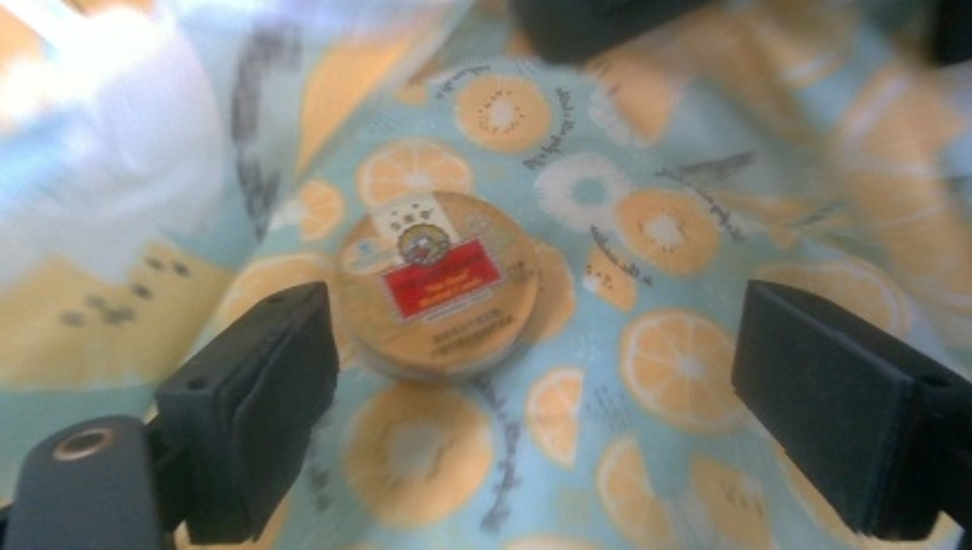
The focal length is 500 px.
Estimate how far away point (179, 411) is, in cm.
6.1
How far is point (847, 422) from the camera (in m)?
0.071
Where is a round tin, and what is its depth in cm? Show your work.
Location: (443, 285)
Endpoints: (338, 286), (537, 286)
Apparent size = 537 − 338 = 199 px
Real size ≈ 6.6 cm
Distance from the camera = focal length × real size / apparent size = 500 × 6.6 / 199 = 16.6 cm
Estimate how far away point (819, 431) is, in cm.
7.6
